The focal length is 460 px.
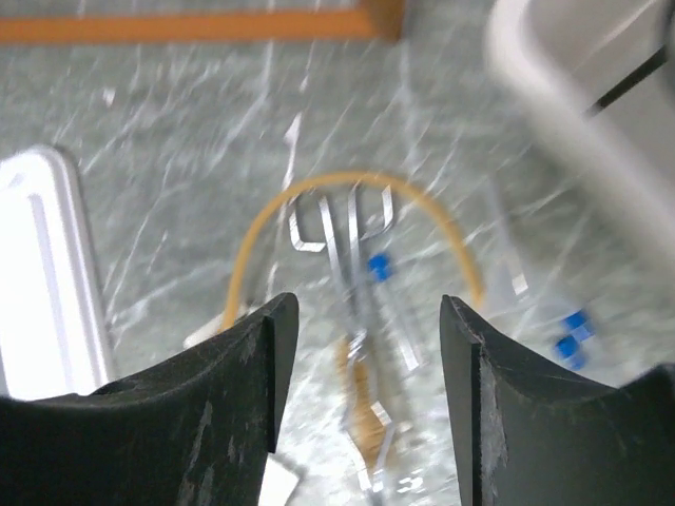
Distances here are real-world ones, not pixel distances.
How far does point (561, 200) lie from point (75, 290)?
15.02 inches

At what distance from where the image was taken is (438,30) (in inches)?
12.46

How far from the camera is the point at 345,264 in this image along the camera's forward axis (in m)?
0.332

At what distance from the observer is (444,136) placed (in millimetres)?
312

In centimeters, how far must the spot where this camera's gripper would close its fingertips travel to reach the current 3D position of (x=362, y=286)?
17.8

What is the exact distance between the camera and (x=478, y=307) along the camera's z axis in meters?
0.299

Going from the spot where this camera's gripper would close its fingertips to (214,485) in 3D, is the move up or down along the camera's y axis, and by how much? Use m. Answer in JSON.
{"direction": "down", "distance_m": 0.023}

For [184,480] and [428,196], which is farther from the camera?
[428,196]

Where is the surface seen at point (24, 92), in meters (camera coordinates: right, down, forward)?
(-0.283, -0.147, 0.445)

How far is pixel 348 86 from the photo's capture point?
338 millimetres

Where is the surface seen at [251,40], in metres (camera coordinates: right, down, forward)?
(-0.067, -0.167, 0.367)

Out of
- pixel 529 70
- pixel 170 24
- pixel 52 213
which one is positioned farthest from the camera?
pixel 52 213

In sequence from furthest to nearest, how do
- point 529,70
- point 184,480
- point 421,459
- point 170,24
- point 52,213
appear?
point 52,213, point 170,24, point 421,459, point 529,70, point 184,480

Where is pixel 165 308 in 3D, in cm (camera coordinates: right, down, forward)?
(-13.7, 4.4, 38.3)

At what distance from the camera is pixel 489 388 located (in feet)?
0.253

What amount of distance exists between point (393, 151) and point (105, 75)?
268 mm

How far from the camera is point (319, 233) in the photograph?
1.117 ft

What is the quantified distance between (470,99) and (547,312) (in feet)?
0.502

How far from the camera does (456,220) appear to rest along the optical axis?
1.005 ft

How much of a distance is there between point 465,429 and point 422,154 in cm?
24.6

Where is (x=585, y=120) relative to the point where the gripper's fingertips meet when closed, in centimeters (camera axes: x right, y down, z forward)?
(7.7, -6.4, 0.2)

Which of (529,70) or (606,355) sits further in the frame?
(606,355)

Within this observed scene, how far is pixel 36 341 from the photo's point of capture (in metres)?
0.407

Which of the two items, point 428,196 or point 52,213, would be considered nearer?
point 428,196

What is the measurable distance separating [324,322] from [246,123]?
0.166m

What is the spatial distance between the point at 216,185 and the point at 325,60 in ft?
0.419

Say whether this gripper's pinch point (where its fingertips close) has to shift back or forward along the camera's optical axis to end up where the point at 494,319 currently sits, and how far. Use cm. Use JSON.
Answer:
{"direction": "forward", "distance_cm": 14.6}
